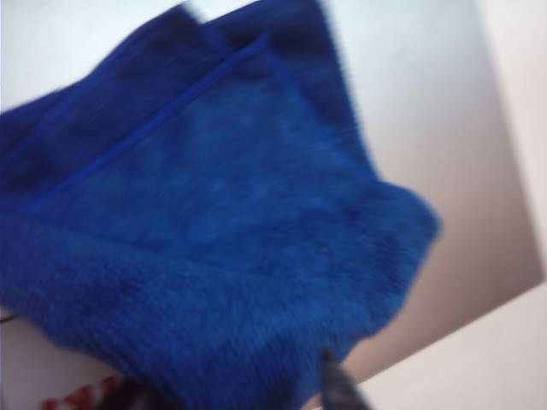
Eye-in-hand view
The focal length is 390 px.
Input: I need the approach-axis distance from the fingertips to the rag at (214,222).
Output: About 7.2 cm
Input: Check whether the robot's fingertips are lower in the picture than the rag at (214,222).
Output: Yes
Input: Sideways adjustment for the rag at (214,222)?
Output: Left: 1.9 cm
